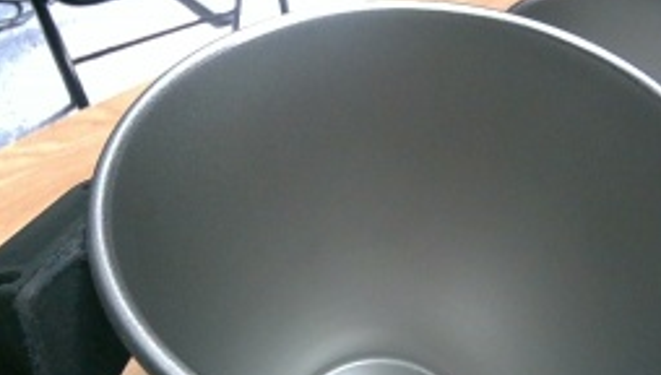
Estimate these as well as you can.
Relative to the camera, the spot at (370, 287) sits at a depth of 0.139 m.
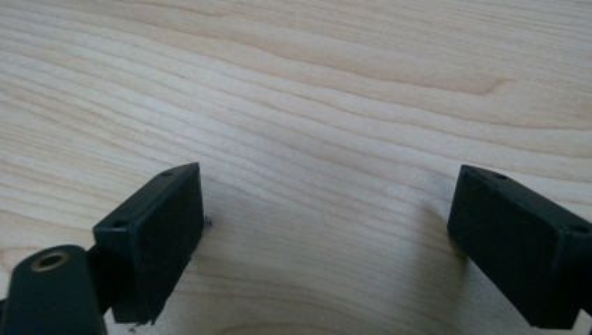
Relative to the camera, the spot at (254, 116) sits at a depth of 0.122 m.
